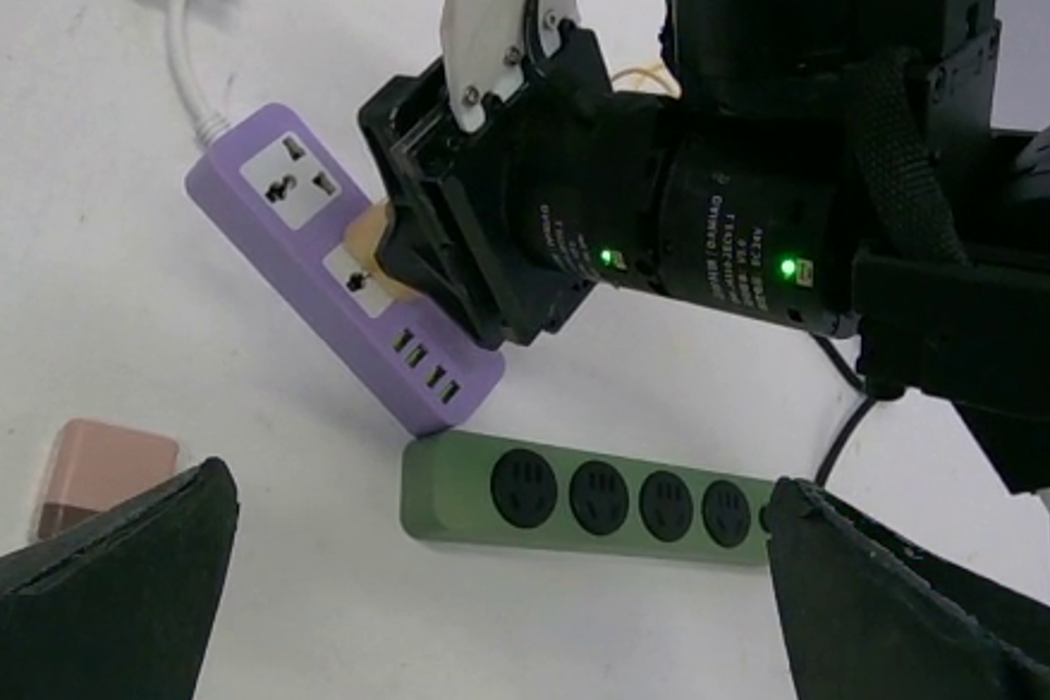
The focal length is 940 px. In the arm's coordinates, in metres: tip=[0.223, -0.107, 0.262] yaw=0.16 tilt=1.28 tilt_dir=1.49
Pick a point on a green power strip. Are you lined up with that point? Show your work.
Green power strip: pixel (474, 490)
Where the gripper would land, going straight down: (92, 596)
Offset right in the picture ≈ 0.144 m
Offset up in the picture ≈ 0.055 m
Picture right, in the arm's axes = (cos(yaw), sin(yaw)) = (cos(0.16), sin(0.16)) = (0.987, 0.159)
Picture up, in the arm's axes = (-sin(yaw), cos(yaw)) = (-0.159, 0.987)
Move = offset right · picture right + offset up · picture up = 0.144 · (0.987, 0.159) + 0.055 · (-0.159, 0.987) = (0.133, 0.077) m
Goal = tip + move = (0.223, -0.107) + (0.133, 0.077) = (0.356, -0.030) m
Distance to move = √(0.133² + 0.077²) = 0.154 m
Lined up (within 0.02 m)? 0.154 ≥ 0.02, so no
